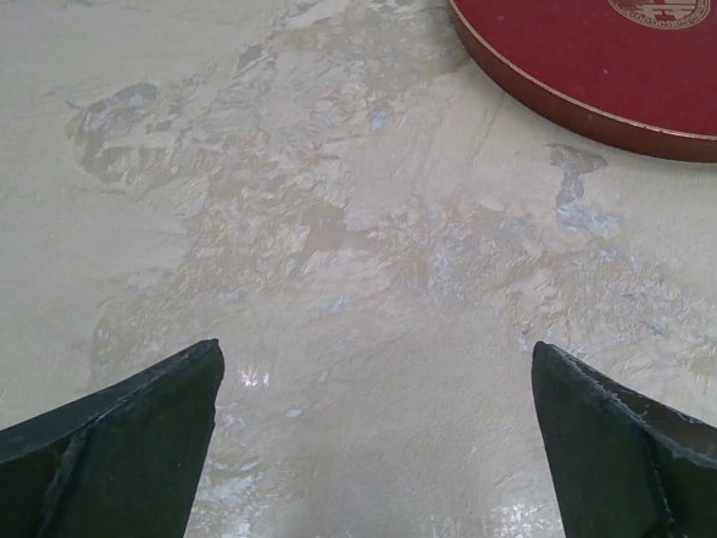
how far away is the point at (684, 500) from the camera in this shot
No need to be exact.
about 7 centimeters
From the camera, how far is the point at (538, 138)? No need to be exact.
about 29 centimeters
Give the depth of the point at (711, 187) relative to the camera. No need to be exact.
about 26 centimeters
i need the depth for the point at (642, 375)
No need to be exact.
about 22 centimeters
